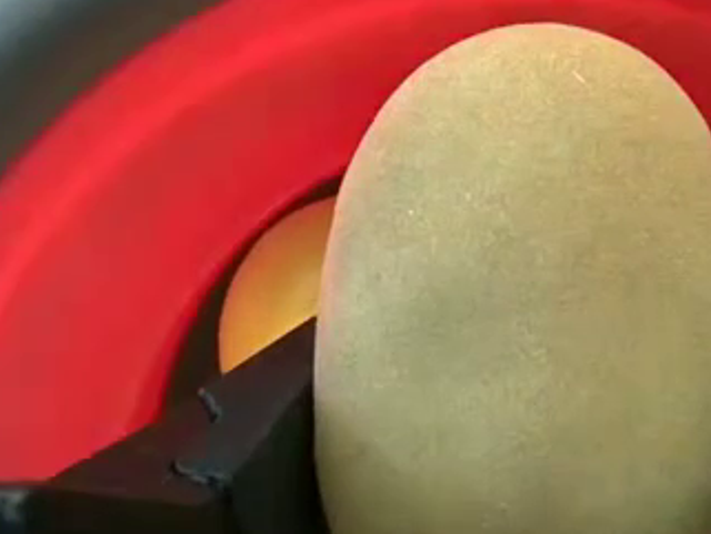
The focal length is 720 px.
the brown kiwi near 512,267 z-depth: 6.7 centimeters.
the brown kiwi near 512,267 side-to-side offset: Left: 0.4 centimeters.
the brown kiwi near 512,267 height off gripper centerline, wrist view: Up: 2.9 centimeters.
